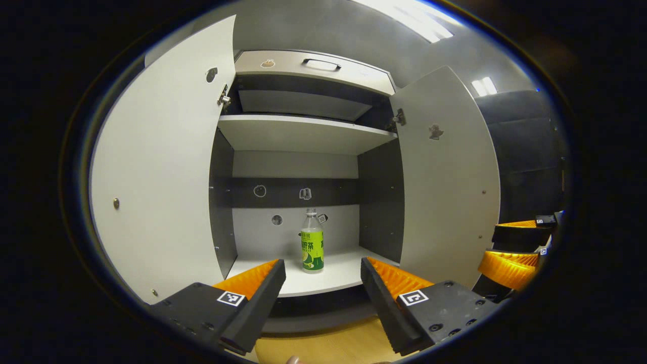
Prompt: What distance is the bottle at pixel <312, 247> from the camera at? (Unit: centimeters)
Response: Depth: 41.4 cm.

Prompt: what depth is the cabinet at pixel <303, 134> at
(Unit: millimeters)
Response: Roughly 440 mm.

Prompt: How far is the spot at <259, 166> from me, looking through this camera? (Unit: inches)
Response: I'd say 21.9 in.

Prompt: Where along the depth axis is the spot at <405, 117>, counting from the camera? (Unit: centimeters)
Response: Approximately 38.7 cm.

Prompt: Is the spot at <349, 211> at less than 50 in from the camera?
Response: Yes.

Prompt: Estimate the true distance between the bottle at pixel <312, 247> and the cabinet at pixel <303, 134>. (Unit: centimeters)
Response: 36.4 cm or so.

